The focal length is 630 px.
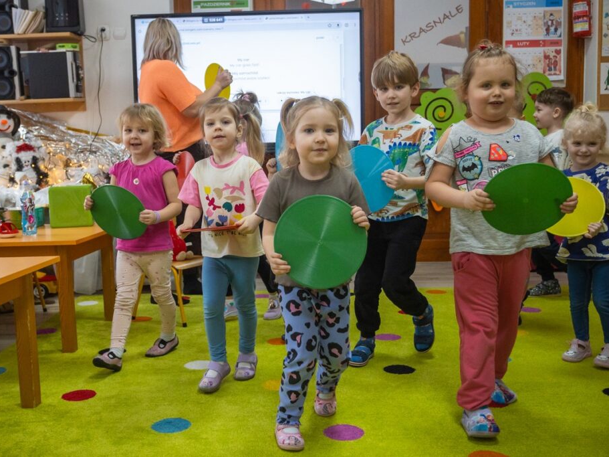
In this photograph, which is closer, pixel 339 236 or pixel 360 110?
pixel 339 236

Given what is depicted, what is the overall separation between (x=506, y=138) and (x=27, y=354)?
1575 millimetres

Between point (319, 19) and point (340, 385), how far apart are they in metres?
2.89

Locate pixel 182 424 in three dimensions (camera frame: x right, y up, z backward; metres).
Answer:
(-0.36, -0.57, -1.83)

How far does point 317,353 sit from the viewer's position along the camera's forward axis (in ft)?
5.52

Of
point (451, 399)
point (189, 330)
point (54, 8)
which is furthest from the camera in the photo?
point (54, 8)

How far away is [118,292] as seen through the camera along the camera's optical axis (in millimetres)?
2421

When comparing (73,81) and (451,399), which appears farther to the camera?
(73,81)

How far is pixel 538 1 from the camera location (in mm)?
4499

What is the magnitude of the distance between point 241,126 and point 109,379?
3.37 feet

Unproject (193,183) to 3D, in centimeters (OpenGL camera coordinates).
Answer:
(-39, 16, -219)

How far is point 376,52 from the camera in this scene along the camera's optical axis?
15.0ft

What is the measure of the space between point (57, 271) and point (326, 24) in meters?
2.54

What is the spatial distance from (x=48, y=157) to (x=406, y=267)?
2590 millimetres

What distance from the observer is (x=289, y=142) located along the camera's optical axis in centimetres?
169

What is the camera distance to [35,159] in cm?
369

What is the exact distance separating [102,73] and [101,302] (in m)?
1.84

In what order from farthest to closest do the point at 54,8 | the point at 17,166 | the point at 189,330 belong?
the point at 54,8 > the point at 17,166 > the point at 189,330

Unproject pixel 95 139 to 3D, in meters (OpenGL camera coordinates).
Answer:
(-1.38, 0.59, -4.16)

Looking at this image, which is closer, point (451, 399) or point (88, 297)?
point (451, 399)

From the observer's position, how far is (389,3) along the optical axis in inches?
177

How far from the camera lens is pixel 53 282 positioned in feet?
12.1

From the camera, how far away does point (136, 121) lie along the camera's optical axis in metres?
2.38
